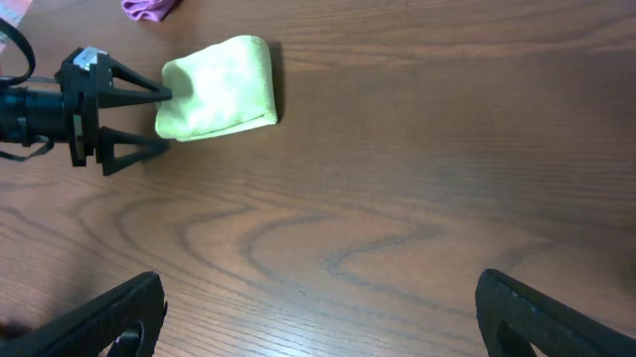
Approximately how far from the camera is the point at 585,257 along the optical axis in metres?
0.24

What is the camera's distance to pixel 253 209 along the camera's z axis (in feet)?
1.17

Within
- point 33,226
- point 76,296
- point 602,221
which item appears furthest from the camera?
point 33,226

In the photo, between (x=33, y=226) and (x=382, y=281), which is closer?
(x=382, y=281)

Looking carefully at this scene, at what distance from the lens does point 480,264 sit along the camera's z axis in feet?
0.86

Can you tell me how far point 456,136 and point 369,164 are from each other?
0.09m

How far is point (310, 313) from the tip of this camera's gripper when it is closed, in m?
0.22

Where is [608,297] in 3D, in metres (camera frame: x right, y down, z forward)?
(0.209, 0.086, 0.227)

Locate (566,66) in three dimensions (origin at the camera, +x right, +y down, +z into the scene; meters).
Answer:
(0.231, -0.101, 0.292)

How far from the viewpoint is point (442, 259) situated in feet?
0.90

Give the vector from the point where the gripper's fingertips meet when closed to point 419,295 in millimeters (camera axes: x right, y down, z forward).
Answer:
(88, 64, 175)

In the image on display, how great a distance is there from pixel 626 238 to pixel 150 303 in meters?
0.31

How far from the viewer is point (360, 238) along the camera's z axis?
0.30m

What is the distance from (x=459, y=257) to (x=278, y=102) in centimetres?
26.3

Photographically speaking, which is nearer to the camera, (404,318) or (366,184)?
(404,318)

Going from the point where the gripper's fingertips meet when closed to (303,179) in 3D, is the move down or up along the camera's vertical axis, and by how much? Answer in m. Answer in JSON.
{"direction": "up", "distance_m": 0.032}

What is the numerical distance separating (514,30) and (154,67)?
19.62 inches

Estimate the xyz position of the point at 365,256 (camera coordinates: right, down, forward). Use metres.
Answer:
(0.046, 0.073, 0.297)

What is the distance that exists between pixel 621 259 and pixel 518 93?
6.18 inches

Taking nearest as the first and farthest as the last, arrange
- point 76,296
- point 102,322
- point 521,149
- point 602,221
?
1. point 102,322
2. point 602,221
3. point 521,149
4. point 76,296

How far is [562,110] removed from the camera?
28.0 centimetres

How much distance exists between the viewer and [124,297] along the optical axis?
0.08 m

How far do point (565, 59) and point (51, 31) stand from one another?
0.93m

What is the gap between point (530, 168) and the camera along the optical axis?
0.27 metres

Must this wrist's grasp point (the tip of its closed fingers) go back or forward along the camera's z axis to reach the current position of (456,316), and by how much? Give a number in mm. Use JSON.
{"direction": "forward", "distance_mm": 160}

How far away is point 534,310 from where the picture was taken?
0.07 m

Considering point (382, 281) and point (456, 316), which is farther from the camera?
point (382, 281)
